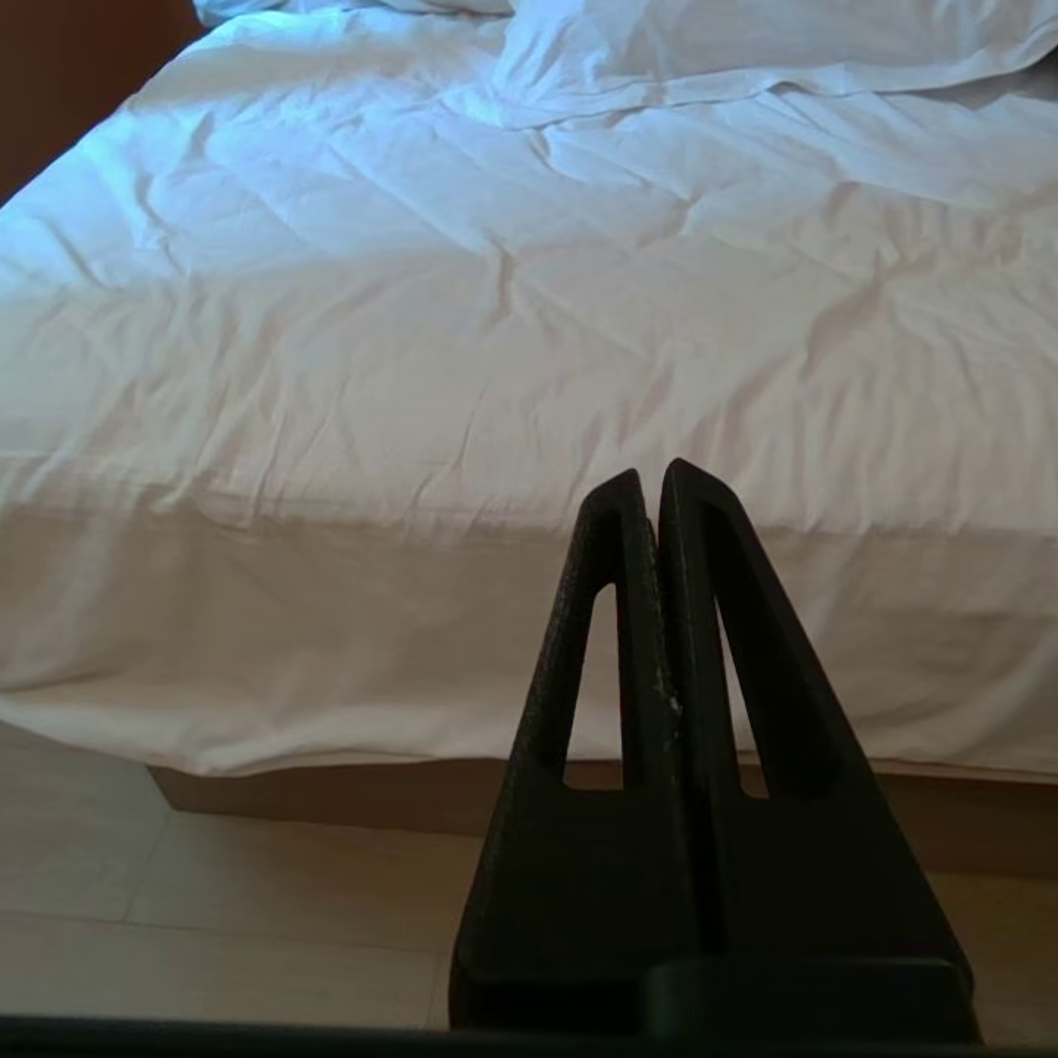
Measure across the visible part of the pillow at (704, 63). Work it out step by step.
Real size ≈ 60.6 cm
Opposite edges: (498, 63), (1035, 63)
Apparent size = 1035 − 498 = 537 px
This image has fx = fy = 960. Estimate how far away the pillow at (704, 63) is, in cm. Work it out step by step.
Depth = focal length × real size / apparent size = 960 × 60.6 / 537 = 108.3 cm
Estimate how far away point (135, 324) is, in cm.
75.9
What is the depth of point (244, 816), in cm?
114.0
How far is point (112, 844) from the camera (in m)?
1.141
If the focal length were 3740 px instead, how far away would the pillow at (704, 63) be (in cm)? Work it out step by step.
Depth = focal length × real size / apparent size = 3740 × 60.6 / 537 = 422.1 cm
